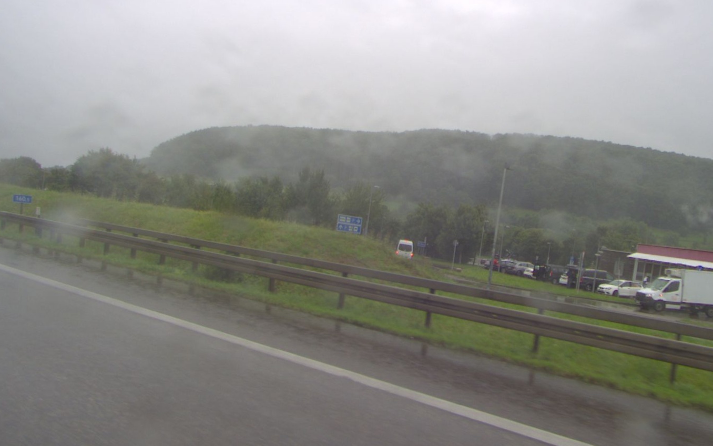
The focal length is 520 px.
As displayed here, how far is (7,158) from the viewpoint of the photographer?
18.8 m

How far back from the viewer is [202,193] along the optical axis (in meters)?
57.9

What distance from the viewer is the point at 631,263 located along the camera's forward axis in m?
54.1

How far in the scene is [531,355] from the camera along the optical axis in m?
7.89

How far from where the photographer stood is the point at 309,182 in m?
62.1

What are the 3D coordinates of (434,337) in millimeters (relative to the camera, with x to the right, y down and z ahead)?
(1283, 1819, 8411)

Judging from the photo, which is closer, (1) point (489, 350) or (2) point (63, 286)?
(1) point (489, 350)

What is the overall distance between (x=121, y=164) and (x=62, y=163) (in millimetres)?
57572

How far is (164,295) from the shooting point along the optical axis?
31.7 feet

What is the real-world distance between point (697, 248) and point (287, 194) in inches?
1736

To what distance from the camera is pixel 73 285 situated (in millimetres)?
9600

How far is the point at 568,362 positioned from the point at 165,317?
6.10m

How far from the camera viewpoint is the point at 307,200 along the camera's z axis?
61.1 m

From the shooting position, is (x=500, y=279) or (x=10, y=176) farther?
(x=500, y=279)

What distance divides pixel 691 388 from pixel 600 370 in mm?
1197

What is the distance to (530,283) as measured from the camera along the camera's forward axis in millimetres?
43479

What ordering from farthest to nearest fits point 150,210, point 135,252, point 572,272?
point 572,272 > point 150,210 > point 135,252

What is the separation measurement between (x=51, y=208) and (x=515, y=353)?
2239cm

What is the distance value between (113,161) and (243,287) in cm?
6928

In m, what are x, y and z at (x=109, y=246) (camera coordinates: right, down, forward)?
(-7.03, 0.67, 15.67)

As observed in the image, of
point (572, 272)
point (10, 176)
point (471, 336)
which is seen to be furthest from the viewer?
point (572, 272)

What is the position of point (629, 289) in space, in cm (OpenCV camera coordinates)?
(2257, 524, 4073)

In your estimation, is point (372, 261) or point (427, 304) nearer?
point (427, 304)
